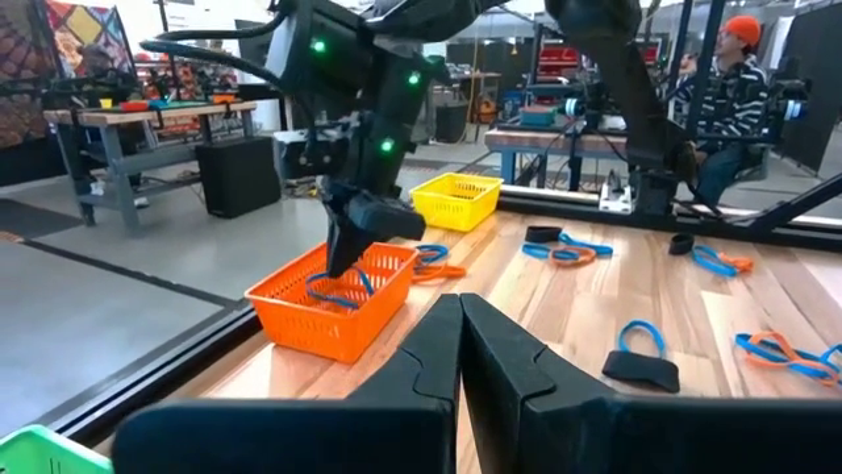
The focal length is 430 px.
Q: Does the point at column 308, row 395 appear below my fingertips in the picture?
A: Yes.
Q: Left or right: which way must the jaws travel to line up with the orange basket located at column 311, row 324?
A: Should be left.
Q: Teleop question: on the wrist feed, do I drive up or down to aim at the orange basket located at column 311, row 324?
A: The gripper should go down.
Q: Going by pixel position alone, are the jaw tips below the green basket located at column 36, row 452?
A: No.
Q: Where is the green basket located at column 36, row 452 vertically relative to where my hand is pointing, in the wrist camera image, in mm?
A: Jog 129 mm down.
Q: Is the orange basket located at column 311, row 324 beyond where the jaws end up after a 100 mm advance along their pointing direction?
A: Yes
